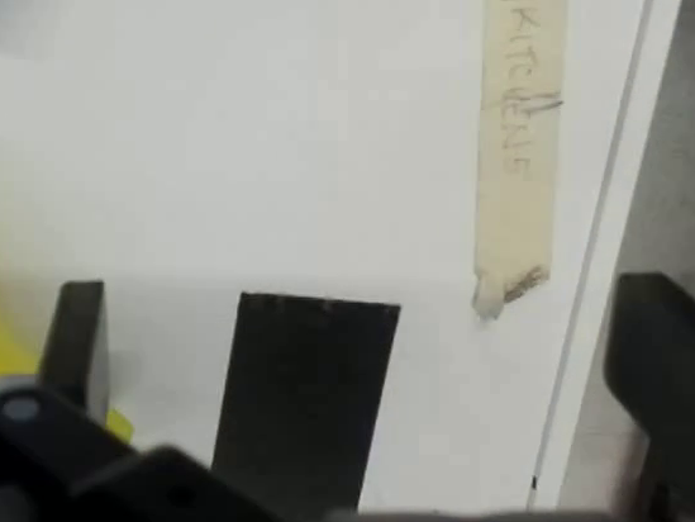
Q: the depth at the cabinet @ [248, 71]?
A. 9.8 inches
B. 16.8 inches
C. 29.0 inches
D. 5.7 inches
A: A. 9.8 inches
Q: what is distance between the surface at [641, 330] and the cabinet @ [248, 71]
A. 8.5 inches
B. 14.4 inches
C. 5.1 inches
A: C. 5.1 inches
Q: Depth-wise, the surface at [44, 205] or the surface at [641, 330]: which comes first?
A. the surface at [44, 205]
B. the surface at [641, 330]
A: B. the surface at [641, 330]
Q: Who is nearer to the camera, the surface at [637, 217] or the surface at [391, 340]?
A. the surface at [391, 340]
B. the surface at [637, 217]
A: A. the surface at [391, 340]
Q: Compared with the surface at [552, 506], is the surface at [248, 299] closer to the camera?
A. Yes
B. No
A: A. Yes
